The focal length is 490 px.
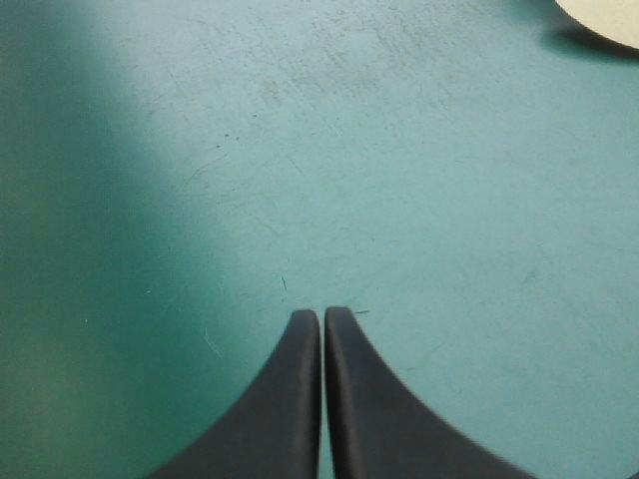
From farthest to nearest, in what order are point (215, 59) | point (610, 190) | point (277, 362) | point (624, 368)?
point (215, 59)
point (610, 190)
point (624, 368)
point (277, 362)

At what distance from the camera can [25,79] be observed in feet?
1.565

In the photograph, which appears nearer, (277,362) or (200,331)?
(277,362)

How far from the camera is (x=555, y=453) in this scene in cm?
23.1

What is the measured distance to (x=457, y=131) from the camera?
0.373m

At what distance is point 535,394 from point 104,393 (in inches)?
8.87

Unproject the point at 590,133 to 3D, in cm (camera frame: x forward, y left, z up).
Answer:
(35.7, -19.7, 5.9)

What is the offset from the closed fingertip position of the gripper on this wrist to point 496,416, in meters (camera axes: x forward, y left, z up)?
(0.123, -0.087, -0.067)

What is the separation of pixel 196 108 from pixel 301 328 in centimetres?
35.5

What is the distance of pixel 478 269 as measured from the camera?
0.295 meters

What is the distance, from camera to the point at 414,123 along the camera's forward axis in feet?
1.257

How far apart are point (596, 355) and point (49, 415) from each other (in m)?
0.289

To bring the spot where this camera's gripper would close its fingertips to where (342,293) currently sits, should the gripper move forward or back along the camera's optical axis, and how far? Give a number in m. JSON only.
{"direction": "forward", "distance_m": 0.175}

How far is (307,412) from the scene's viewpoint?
0.076 m

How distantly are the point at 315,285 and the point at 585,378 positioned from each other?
0.150 m

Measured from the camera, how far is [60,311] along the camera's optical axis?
308 millimetres

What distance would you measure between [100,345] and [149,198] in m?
0.115

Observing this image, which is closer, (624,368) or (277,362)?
(277,362)

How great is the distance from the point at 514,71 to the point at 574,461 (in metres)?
0.298

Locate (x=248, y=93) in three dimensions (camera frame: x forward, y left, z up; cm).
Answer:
(43.0, 5.9, 10.6)

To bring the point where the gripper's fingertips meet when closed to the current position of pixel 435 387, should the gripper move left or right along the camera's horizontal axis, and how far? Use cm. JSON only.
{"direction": "right", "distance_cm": 6.0}

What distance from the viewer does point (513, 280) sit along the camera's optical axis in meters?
0.289

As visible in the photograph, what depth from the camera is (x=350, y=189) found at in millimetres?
347

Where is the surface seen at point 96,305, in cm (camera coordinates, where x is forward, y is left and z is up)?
(30.7, 13.6, -5.6)

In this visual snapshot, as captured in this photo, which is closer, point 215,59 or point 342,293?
point 342,293

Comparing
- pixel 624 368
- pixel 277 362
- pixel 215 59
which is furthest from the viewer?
pixel 215 59

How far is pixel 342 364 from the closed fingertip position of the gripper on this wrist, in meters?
0.031
